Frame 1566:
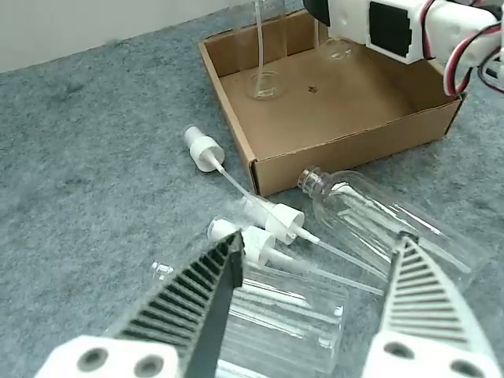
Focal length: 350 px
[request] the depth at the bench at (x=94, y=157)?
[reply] Close to 30.3 centimetres.
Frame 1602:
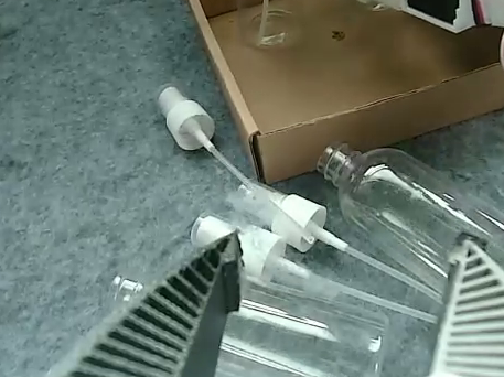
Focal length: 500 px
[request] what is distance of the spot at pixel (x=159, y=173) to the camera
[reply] The camera is 27.2 centimetres from the spot at pixel (x=159, y=173).
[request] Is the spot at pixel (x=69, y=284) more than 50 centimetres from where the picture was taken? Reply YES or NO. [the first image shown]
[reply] NO
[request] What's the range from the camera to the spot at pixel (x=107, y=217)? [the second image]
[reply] Looks like 26.0 centimetres.
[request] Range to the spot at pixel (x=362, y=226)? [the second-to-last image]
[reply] The spot at pixel (x=362, y=226) sits about 23.5 centimetres away.
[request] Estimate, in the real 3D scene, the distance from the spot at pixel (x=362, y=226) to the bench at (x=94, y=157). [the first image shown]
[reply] It comes to 22.3 centimetres.
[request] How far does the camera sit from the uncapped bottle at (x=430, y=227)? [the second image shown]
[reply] 23.4 centimetres or so.
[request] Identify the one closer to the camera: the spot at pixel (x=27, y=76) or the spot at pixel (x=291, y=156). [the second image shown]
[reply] The spot at pixel (x=291, y=156) is closer to the camera.
